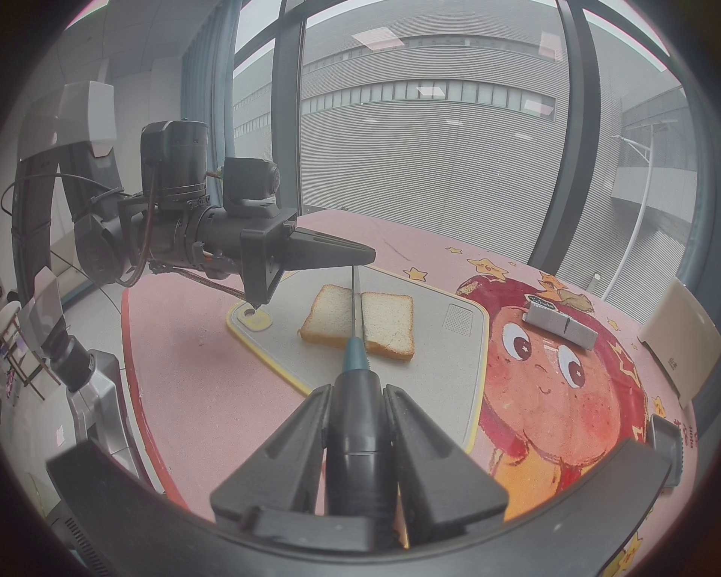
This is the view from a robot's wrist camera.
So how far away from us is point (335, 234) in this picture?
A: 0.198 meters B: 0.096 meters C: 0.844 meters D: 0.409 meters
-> D
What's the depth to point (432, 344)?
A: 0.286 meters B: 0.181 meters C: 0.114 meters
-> B
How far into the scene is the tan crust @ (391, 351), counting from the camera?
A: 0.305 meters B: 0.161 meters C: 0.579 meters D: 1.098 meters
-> B
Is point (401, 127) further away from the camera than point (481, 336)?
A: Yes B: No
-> A
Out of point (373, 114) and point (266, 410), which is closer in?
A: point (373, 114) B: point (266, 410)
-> B
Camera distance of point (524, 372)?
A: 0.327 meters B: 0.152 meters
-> B
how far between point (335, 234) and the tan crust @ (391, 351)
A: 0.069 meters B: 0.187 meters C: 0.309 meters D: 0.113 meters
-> C
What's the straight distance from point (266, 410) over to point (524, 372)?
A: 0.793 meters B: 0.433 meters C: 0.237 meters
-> C
